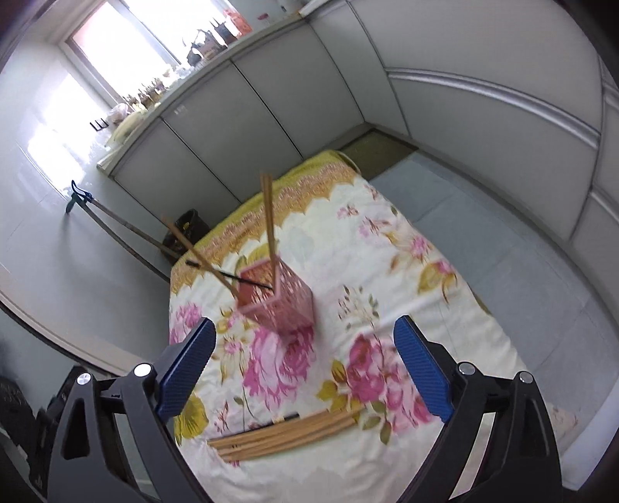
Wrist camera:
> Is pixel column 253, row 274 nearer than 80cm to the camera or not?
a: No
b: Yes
b
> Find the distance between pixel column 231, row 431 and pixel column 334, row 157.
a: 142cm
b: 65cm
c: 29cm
b
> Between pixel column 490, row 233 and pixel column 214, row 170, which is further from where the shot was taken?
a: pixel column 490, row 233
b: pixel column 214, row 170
b
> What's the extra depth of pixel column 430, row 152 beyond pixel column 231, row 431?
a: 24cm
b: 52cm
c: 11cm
b
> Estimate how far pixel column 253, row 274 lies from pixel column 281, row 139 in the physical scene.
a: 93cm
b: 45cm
a
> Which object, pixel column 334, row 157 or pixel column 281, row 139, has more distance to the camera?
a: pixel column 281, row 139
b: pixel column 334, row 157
a
